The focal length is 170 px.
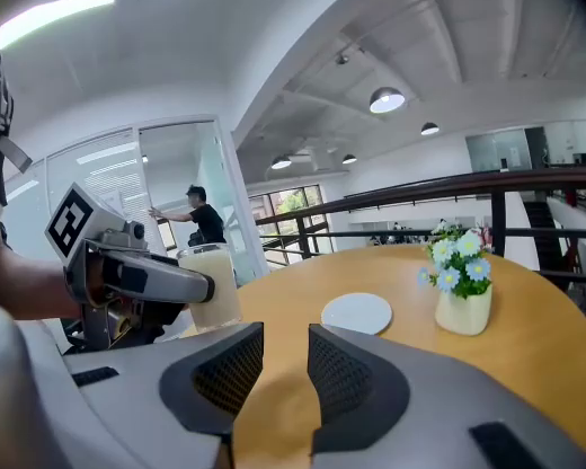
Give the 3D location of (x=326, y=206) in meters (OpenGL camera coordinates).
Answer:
(0.247, 0.206, -1.252)

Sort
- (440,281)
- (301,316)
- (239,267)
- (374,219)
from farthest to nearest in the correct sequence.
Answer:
(374,219) > (239,267) > (301,316) > (440,281)

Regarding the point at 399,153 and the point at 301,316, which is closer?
the point at 301,316

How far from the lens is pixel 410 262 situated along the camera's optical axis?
0.516 meters

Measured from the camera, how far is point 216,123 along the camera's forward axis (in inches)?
72.49

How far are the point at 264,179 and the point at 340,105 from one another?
3.119 meters

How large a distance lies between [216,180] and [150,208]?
909mm

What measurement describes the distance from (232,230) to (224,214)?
0.814ft

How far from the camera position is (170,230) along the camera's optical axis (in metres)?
4.234

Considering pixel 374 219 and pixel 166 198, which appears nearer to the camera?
pixel 166 198

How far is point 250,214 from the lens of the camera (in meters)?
2.100

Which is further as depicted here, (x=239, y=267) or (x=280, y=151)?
(x=280, y=151)

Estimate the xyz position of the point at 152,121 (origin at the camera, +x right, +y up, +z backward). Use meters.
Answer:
(-1.565, 1.315, -1.398)

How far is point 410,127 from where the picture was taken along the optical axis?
4.830 m

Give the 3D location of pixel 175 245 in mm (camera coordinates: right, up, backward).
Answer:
(-3385, -275, -4297)

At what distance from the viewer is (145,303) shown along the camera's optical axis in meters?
0.150

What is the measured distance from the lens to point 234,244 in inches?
88.12

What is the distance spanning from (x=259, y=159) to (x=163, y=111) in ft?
13.423

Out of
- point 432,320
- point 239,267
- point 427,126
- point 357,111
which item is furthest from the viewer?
point 357,111

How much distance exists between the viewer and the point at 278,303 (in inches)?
19.51

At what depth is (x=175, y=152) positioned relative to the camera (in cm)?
170.7

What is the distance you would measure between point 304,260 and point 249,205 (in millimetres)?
1483

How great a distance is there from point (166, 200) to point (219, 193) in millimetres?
684
